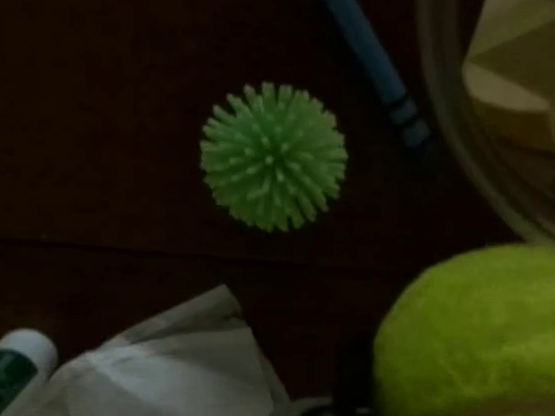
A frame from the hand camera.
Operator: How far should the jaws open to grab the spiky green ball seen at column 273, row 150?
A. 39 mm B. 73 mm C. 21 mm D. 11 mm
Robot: A.
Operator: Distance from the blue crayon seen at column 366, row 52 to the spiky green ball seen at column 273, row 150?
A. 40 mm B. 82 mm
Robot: A.
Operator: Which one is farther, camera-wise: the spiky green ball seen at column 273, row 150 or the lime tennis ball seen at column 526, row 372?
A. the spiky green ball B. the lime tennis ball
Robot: A.
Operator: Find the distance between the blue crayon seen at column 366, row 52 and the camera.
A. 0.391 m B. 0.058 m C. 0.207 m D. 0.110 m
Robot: C.
